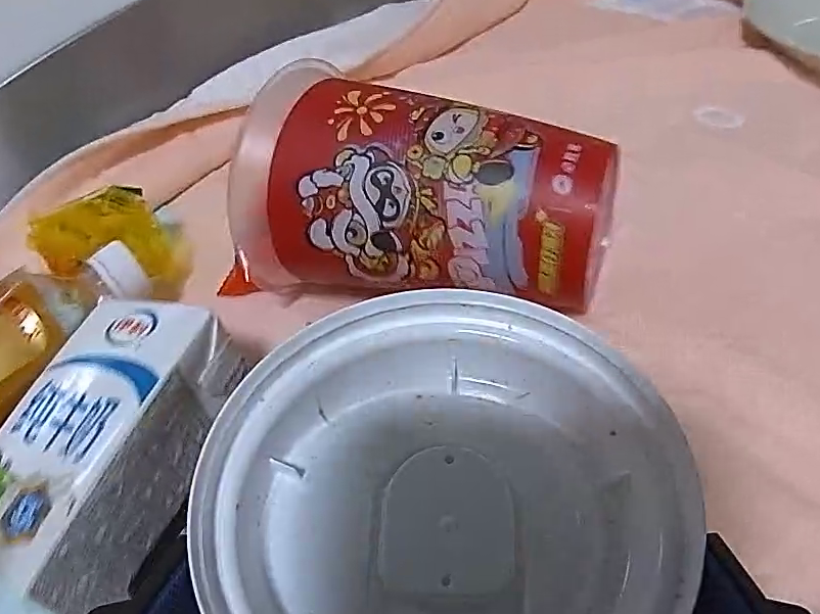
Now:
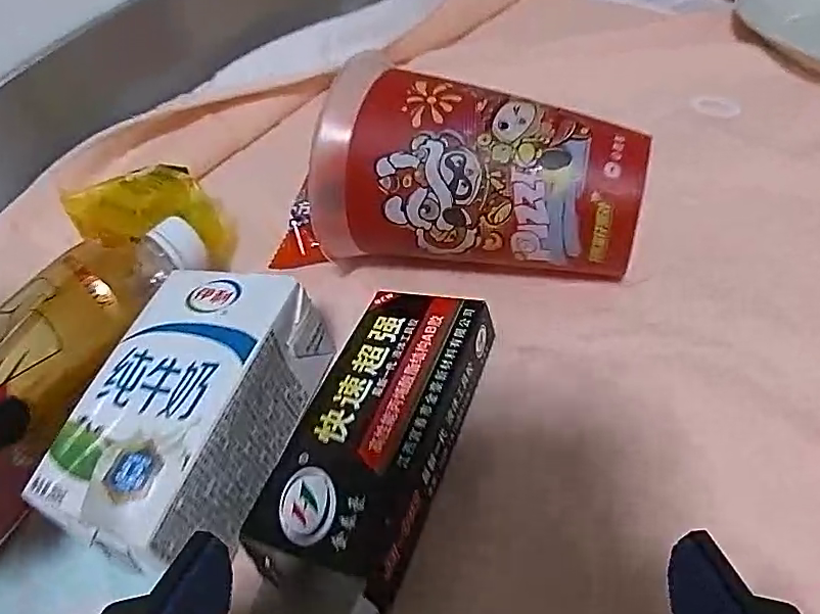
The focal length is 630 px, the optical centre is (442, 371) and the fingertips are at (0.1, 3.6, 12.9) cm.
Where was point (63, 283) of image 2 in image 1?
out of view
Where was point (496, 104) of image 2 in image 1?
[433, 113]
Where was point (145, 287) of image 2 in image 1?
[78, 316]
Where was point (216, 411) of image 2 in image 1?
[107, 454]
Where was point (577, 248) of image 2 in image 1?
[522, 276]
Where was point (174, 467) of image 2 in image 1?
[60, 512]
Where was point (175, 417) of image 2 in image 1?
[71, 458]
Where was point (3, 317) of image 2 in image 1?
out of view
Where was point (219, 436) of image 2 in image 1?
[109, 481]
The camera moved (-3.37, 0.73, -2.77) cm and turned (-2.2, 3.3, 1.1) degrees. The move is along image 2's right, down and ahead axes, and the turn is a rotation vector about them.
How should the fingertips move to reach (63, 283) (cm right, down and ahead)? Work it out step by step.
Match in image 1: out of view, so can't triangulate
Estimated depth ≈ 21.0 cm
Right of the camera ≈ -14.6 cm
Down from the camera ≈ -3.4 cm
Offset = (right, down, depth) - fingertips = (-14.6, -3.4, 21.0) - (0.1, 3.6, 12.9) = (-14.7, -7.0, 8.1) cm
Between the fingers? no
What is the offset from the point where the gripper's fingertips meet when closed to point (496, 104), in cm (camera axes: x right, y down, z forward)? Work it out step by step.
Match in image 1: (433, 113)
Lens distortion: significant, but it mostly cancels in the depth
Without the rotation = (433, 113) rotated by (2.2, -3.3, -1.1) degrees = (391, 84)
Parallax in x = 391 - 496 = -105 px
Pixels from centre = 391 - 442 = -51 px
Depth = (focal length · move right - pixels from centre · move ahead) / parallax = (630 · (-3.37) - (-51) · (-2.77)) / (-105) = (-2123.1 - 141.27) / (-105) = -2264.37 / (-105) = 21.6 cm
Right of the camera ≈ 2.0 cm
Down from the camera ≈ -9.7 cm
Offset = (right, down, depth) - fingertips = (2.0, -9.7, 21.6) - (0.1, 3.6, 12.9) = (1.9, -13.3, 8.7) cm
Between the fingers? no
